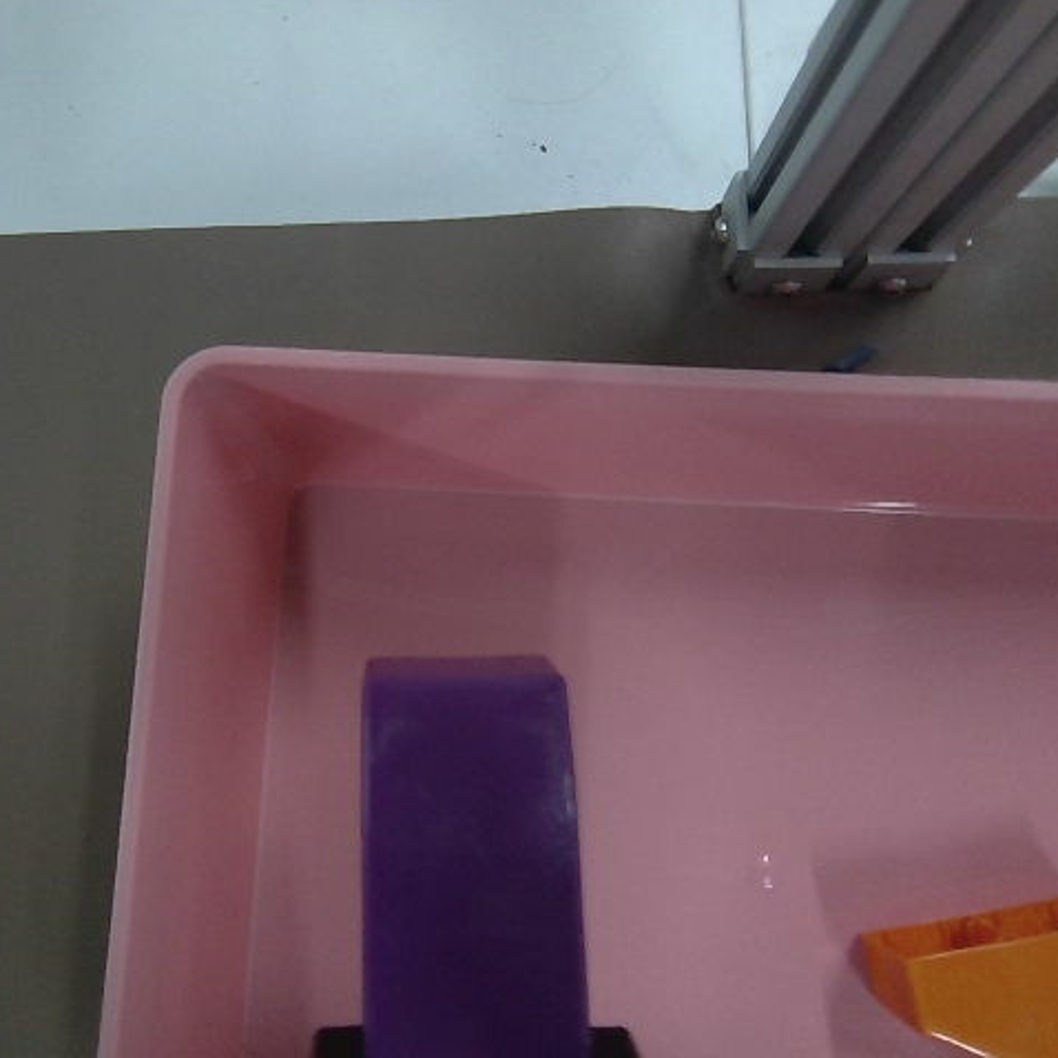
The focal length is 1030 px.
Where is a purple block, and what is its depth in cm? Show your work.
Location: (476, 974)
Opposite edges: (364, 857), (578, 857)
Span in pixels = 578 − 364 = 214 px
True span ≈ 2.8 cm
Depth = focal length × true span ÷ span in pixels = 1030 × 2.8 ÷ 214 = 13.5 cm
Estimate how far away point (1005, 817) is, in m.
0.30
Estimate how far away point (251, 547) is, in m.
0.30
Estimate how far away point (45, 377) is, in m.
0.35
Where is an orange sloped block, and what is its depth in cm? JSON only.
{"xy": [1008, 981], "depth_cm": 26.6}
